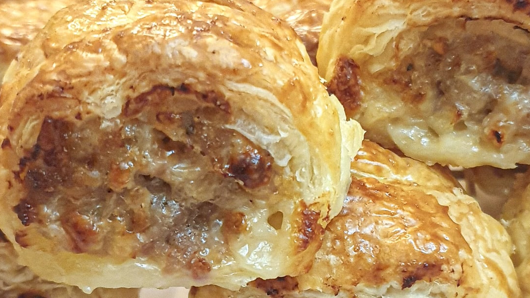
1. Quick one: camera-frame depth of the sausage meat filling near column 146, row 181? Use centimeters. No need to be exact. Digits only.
14
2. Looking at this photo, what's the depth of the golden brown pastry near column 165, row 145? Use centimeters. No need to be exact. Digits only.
14
